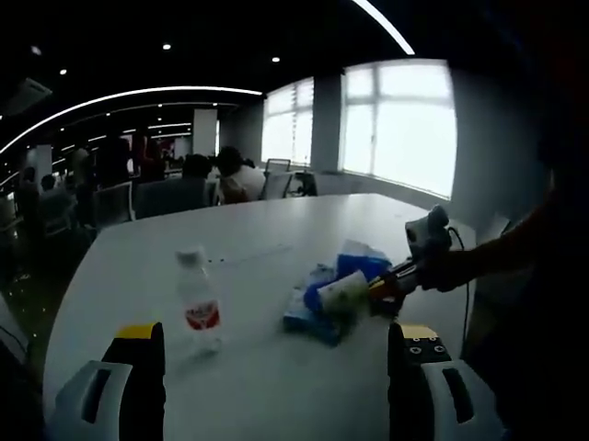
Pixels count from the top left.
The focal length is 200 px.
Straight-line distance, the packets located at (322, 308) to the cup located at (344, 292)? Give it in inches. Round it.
2 in.
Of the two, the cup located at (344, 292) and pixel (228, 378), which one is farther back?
The cup located at (344, 292).
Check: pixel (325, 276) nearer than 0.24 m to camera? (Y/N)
N.
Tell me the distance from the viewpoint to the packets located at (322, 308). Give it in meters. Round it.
0.32 m.
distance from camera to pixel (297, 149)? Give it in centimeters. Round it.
346 cm.
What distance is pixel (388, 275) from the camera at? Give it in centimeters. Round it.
30 cm.
